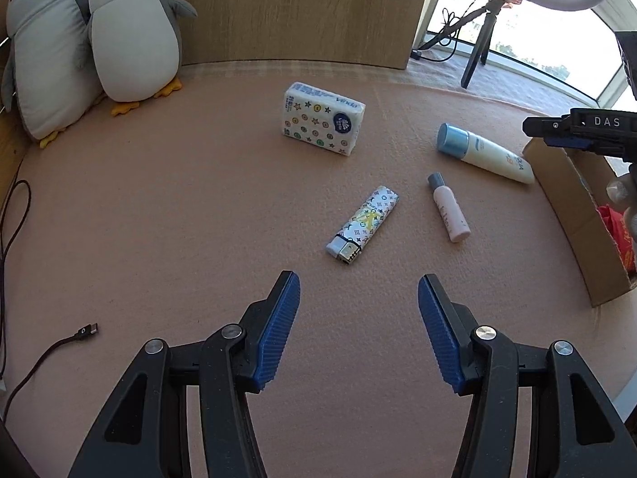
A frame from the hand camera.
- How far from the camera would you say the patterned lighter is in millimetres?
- around 225 mm
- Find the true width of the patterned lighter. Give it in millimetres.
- around 22 mm
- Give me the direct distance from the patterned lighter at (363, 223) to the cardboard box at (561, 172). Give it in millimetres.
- around 272 mm
